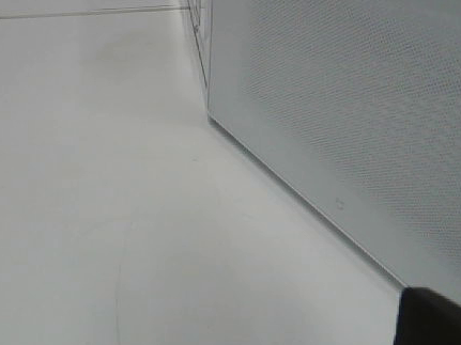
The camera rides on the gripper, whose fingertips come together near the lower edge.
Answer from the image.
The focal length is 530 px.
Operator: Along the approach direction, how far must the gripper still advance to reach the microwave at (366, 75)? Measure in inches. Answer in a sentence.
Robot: The along-axis distance from the fingertips to the microwave at (366, 75) works out to 10.1 in.
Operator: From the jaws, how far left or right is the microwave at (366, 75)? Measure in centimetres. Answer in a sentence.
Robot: Lining my fingers up with the microwave at (366, 75) takes a sideways move of 12.9 cm to the right.
